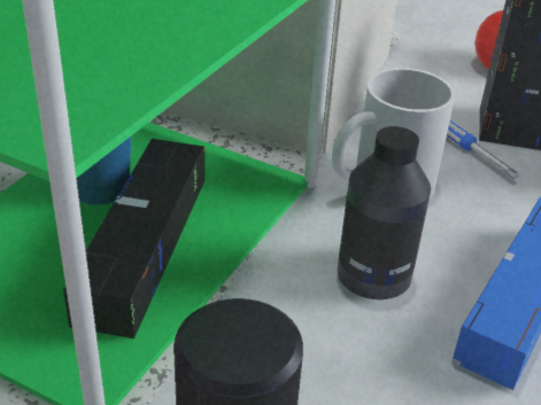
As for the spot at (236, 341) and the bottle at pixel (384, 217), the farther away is the bottle at pixel (384, 217).
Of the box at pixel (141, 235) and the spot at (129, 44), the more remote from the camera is the box at pixel (141, 235).
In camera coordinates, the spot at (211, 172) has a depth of 71cm.
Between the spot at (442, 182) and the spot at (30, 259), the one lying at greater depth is the spot at (442, 182).
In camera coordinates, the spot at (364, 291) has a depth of 60cm.
